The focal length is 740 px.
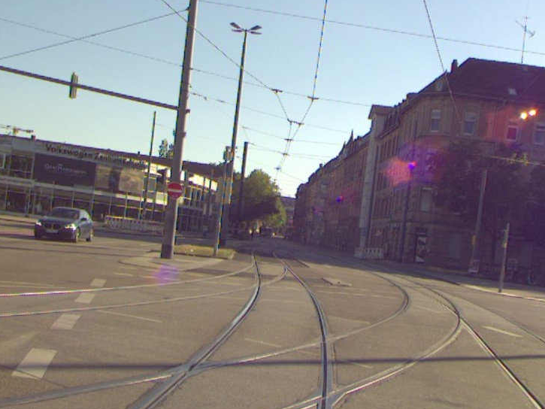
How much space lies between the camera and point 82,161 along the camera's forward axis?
74.8 meters

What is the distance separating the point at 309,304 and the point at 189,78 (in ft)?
42.0

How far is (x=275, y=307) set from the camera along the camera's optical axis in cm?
1503

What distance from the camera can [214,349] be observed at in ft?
28.8

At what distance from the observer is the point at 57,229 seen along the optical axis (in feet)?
101

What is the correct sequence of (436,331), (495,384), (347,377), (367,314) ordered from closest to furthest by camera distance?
(347,377) < (495,384) < (436,331) < (367,314)

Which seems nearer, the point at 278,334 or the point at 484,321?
the point at 278,334

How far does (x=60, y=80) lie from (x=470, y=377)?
21454 mm

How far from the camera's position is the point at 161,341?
9084 mm

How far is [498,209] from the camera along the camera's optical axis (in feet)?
225

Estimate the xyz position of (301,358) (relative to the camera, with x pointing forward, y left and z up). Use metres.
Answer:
(9.13, -0.35, -1.84)

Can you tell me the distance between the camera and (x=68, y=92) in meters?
27.1

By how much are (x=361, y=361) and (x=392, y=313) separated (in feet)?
25.3

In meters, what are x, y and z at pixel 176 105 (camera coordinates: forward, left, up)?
(27.11, 3.50, 3.45)

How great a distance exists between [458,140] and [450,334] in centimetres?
5584

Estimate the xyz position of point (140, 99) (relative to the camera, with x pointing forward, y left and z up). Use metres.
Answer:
(26.99, 4.82, 3.64)

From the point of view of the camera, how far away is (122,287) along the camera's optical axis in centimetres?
1516

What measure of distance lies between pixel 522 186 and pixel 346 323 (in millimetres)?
50090

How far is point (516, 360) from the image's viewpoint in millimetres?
11632

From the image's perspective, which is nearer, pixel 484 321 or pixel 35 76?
pixel 484 321

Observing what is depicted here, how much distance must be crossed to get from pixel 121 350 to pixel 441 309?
547 inches

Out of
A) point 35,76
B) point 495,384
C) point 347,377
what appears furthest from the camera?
point 35,76

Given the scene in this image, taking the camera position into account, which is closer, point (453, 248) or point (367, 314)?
point (367, 314)
